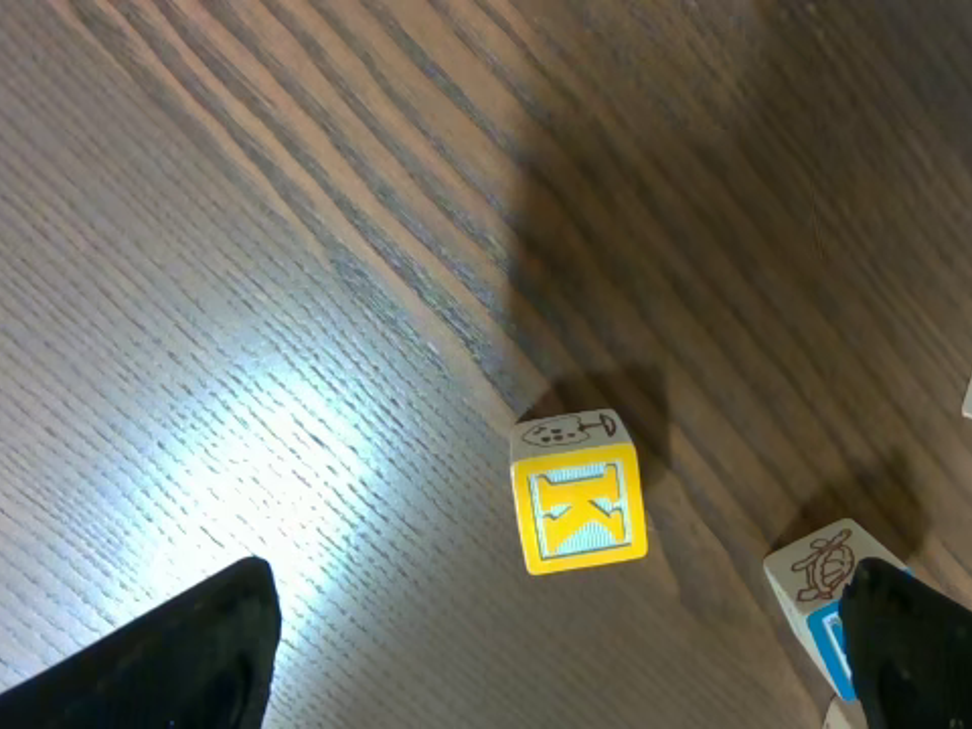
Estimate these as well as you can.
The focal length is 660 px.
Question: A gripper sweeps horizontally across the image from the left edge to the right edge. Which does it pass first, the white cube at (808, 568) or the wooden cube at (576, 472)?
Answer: the wooden cube

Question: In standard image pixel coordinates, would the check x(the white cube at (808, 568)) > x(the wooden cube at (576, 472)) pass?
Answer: yes

